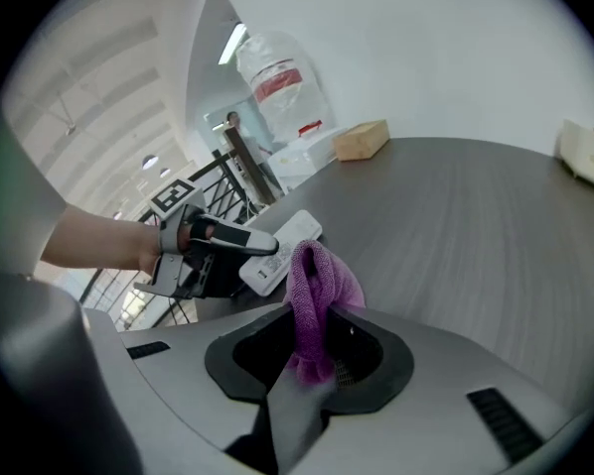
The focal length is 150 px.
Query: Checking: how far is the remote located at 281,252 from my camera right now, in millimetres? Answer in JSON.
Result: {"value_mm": 187}
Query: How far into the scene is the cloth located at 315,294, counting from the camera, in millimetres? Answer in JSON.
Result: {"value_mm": 99}
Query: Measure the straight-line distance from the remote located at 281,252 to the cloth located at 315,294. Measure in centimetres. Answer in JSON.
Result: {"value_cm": 9.5}
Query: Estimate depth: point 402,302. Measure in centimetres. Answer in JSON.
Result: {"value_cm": 11.8}
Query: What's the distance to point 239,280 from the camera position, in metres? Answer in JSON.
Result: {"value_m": 0.209}
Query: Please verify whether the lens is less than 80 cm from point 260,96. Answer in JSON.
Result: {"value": true}
